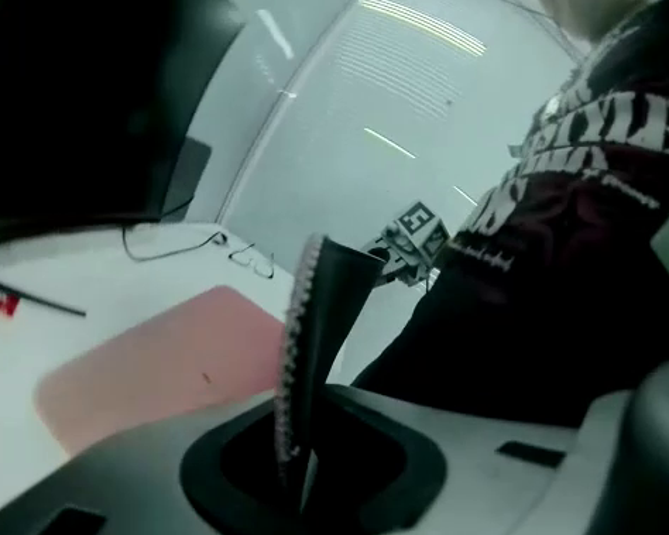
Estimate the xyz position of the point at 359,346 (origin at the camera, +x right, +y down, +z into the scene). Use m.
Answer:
(0.100, 0.301, 0.791)

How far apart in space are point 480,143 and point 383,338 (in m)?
0.756

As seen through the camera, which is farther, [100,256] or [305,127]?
[305,127]

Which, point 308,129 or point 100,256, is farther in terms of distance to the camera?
point 308,129

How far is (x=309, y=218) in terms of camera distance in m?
0.716

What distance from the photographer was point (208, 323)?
29.8cm

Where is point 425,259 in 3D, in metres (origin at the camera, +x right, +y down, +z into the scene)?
(0.159, -0.016, 0.367)

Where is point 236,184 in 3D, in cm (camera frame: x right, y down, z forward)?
(-34.8, -31.1, 70.1)

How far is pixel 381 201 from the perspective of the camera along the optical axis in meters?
0.681

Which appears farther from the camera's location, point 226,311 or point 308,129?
point 308,129

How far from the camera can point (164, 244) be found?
40.5 cm

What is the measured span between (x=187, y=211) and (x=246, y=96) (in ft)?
1.246

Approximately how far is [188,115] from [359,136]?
547mm

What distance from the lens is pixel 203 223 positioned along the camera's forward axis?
2.124 feet

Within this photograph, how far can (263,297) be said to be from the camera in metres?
0.496

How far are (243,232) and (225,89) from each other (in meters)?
0.475

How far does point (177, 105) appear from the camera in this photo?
0.199 meters

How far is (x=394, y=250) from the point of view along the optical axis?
15.50 inches

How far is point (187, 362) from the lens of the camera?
21.7 cm

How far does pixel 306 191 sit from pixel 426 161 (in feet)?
1.315

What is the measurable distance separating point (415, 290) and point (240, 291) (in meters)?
0.564
